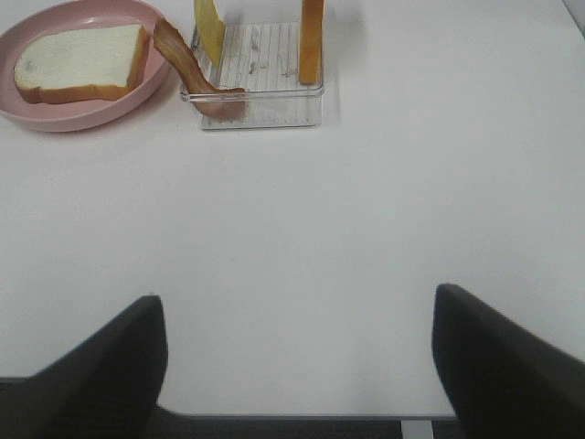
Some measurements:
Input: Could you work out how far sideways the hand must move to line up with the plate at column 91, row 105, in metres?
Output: left 0.197 metres
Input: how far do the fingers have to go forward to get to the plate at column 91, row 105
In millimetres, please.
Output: about 377 millimetres
